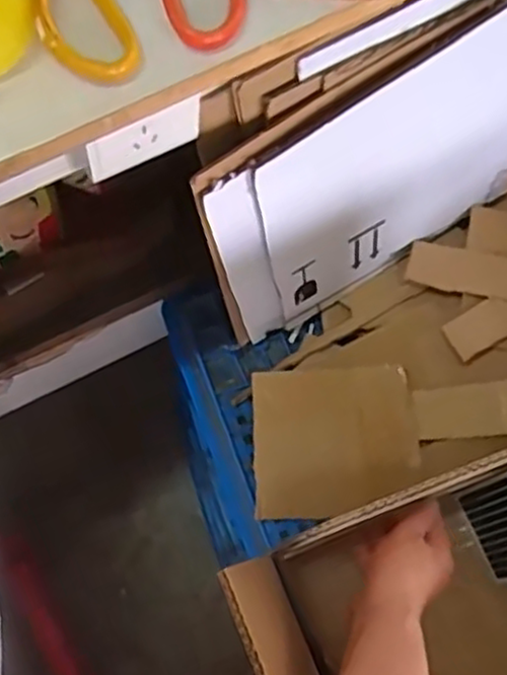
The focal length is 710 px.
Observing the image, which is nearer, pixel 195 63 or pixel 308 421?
pixel 195 63

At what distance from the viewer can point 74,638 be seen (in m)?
0.947

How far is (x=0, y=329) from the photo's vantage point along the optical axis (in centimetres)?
102.3

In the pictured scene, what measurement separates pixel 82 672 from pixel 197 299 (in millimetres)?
554

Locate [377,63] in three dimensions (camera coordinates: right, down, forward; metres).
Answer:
(0.087, -0.197, 0.550)

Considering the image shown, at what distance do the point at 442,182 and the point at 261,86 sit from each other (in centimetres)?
23.1

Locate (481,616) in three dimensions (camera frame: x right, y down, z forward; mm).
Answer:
(220, 276, 701)

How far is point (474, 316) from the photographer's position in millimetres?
713

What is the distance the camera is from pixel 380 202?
659 millimetres

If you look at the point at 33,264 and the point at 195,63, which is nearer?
the point at 195,63

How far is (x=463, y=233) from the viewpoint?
769 mm

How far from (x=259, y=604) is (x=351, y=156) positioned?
35.0cm

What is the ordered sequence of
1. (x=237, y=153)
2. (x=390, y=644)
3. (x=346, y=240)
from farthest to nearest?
1. (x=346, y=240)
2. (x=237, y=153)
3. (x=390, y=644)

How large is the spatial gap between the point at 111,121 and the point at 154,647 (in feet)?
2.651

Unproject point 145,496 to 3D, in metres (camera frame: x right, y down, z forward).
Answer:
(-0.167, 0.243, 1.050)

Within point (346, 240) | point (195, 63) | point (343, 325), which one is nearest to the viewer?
point (195, 63)

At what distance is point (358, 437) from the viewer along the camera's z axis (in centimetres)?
68.9

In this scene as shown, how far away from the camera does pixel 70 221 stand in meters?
0.932

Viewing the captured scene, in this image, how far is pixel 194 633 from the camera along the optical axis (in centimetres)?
98.6

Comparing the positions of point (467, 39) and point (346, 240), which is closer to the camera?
point (467, 39)

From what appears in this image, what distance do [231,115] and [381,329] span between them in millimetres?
281

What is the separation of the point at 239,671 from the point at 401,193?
0.692 meters

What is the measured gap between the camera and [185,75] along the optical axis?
39.2 cm
